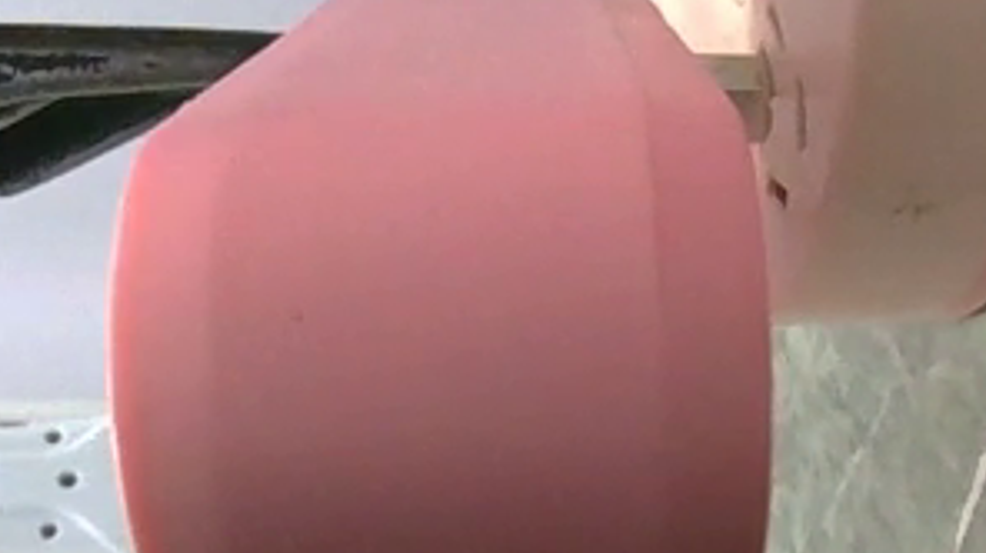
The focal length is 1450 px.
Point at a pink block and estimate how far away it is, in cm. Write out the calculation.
Pixel: (444, 318)
Edge pixels: (128, 508), (764, 508)
Apparent size = 764 - 128 = 636 px
True size ≈ 3.3 cm
Distance = focal length · true size / apparent size = 1450 · 3.3 / 636 = 7.5 cm
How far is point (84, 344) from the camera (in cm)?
83.4
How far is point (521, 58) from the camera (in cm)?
7.9
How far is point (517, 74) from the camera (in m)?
0.077
